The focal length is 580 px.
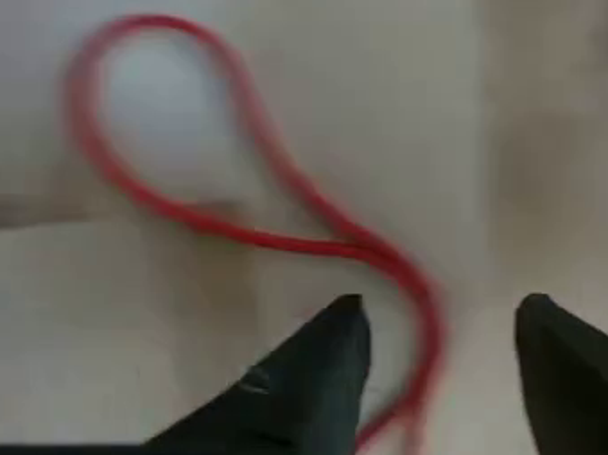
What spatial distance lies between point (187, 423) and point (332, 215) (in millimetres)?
53

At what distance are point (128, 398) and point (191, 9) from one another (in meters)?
0.073

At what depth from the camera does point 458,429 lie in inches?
4.82

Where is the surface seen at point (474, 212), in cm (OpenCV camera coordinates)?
(3.3, -0.3, 10.9)

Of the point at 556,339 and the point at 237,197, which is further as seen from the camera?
the point at 237,197

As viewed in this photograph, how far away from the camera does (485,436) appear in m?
0.123

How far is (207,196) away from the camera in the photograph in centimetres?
10.7

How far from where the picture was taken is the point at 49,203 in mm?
107

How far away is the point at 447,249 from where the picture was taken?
111mm

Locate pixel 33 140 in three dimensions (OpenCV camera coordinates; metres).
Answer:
(-0.044, -0.014, 0.104)

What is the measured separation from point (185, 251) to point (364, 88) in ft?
0.143

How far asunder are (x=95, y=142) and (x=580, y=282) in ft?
0.314

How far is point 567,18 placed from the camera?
0.327 feet

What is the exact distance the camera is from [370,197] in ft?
0.355

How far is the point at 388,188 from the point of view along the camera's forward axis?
108mm

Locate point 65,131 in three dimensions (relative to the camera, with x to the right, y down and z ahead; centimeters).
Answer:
(-3.9, -1.6, 10.4)

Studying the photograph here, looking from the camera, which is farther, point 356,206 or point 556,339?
point 356,206

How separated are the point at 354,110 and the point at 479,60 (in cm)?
2.4

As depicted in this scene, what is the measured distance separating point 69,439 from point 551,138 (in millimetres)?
109

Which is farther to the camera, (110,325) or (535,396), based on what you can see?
(110,325)

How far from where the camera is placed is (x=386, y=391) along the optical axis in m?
0.119
